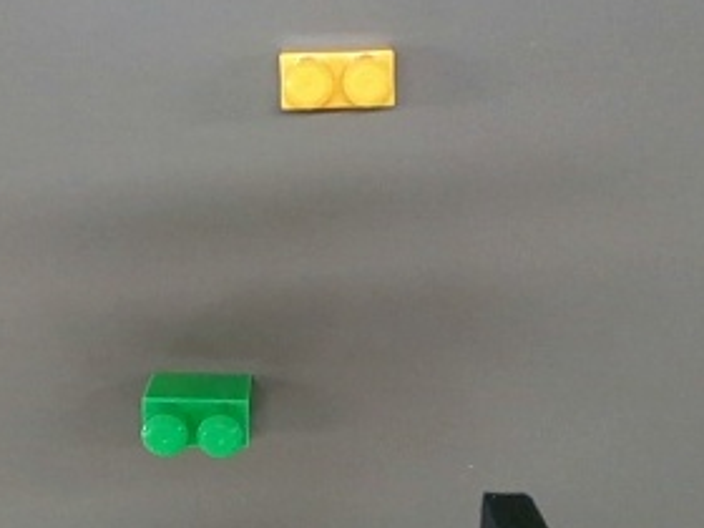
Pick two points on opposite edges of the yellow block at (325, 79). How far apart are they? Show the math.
Physical span ≈ 5.9 cm
Endpoints: (282, 81), (393, 78)
Span in pixels = √((393 − 282)² + (81 − 78)²) = 111 px
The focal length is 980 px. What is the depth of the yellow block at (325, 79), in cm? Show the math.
Depth = focal length × physical span ÷ span in pixels = 980 × 5.9 ÷ 111 = 52.1 cm
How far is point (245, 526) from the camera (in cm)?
62.5
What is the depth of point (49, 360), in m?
0.606
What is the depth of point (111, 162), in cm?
58.1
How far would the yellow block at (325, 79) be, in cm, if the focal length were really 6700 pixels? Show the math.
Depth = focal length × physical span ÷ span in pixels = 6700 × 5.9 ÷ 111 = 356.1 cm
